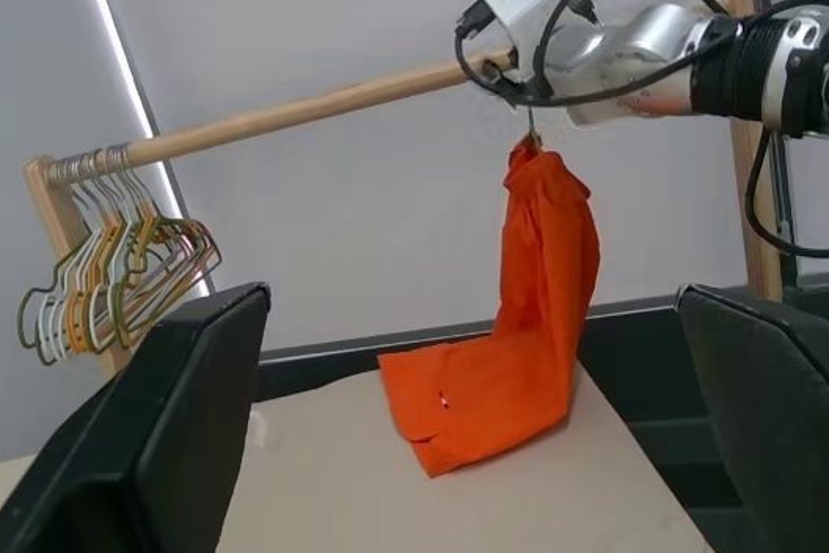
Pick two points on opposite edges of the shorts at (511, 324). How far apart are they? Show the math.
True size ≈ 28.6 cm
Endpoints: (422, 467), (589, 200)
Apparent size = √((589 - 422)² + (467 - 200)²) = 315 px
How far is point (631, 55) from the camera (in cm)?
37.2
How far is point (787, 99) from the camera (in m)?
0.327
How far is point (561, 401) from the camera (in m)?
0.552
